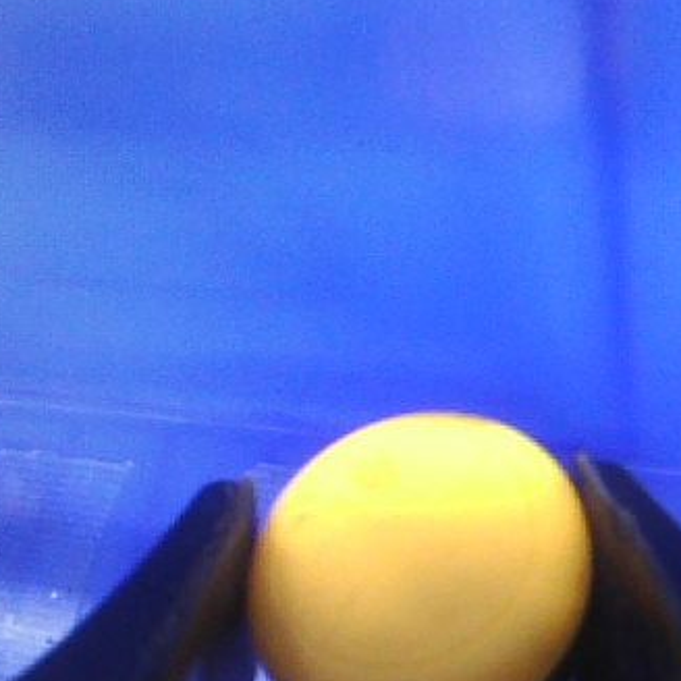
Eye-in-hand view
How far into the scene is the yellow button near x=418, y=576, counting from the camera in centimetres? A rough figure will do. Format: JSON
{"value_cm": 9}

